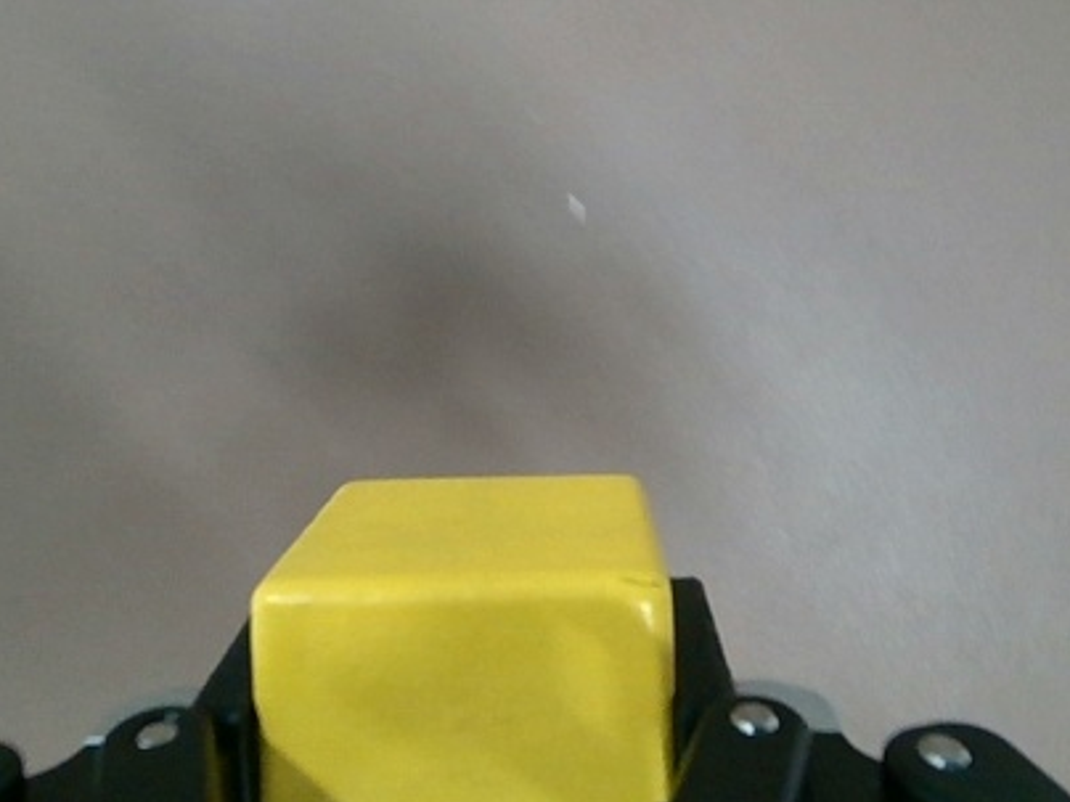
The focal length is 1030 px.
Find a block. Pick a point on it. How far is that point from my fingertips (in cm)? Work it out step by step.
Where the fingertips would meet: pixel (484, 628), depth ≈ 16.4 cm
Block: pixel (467, 647), depth ≈ 12.0 cm
Ahead = object depth - fingertip depth = 12.0 - 16.4 = -4.4 cm
Right of the fingertips ≈ 0.1 cm
Down from the fingertips ≈ -1.4 cm
Distance = √(ahead² + right² + down²) = √((-4.4)² + 0.1² + (-1.4)²) = 4.6 cm
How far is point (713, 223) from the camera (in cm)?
32.0
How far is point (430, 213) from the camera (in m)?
0.33
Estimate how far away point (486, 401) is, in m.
0.32
